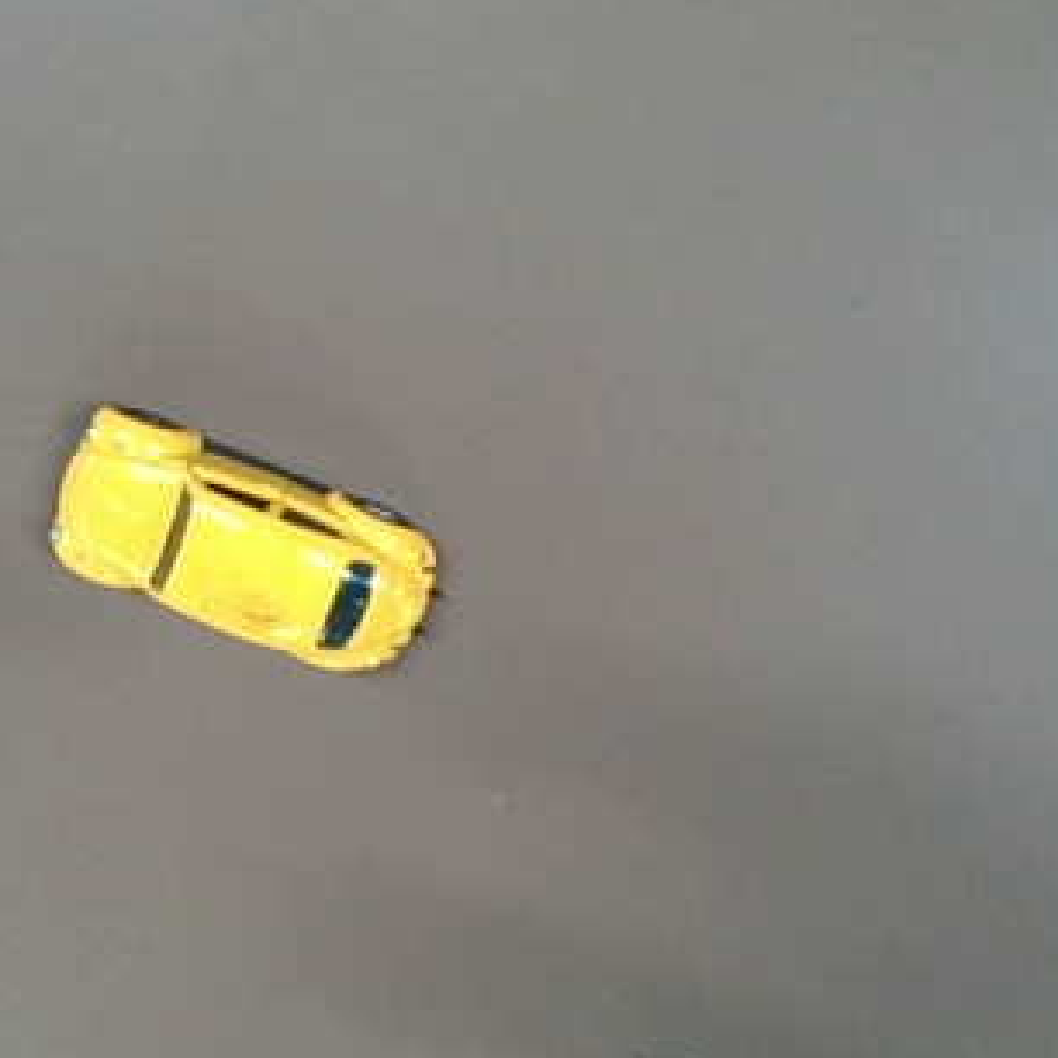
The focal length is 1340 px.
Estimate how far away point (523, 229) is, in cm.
35.6
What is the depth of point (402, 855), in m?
0.41
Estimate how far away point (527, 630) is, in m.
0.38
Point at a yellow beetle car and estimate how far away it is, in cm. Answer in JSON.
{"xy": [305, 568], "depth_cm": 35.3}
